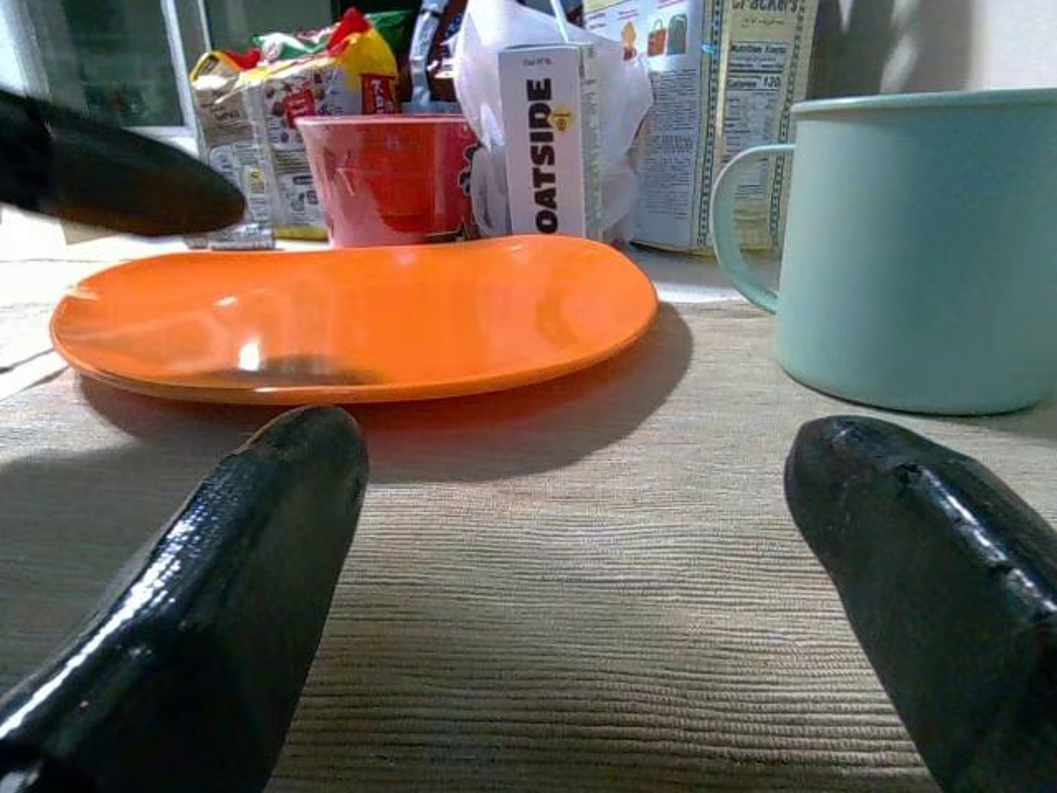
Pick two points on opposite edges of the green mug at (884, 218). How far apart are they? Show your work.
Physical size ~ 8.1 cm
Opposite edges: (884, 96), (884, 408)
Apparent size = 408 - 96 = 312 px
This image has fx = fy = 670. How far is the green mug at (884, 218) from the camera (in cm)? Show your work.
Distance from the camera = focal length * physical size / apparent size = 670 * 8.1 / 312 = 17.4 cm
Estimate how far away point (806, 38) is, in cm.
36.8
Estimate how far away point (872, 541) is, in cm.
8.0
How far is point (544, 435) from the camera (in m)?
0.172
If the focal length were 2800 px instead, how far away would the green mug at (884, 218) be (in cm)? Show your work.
Distance from the camera = focal length * physical size / apparent size = 2800 * 8.1 / 312 = 72.7 cm
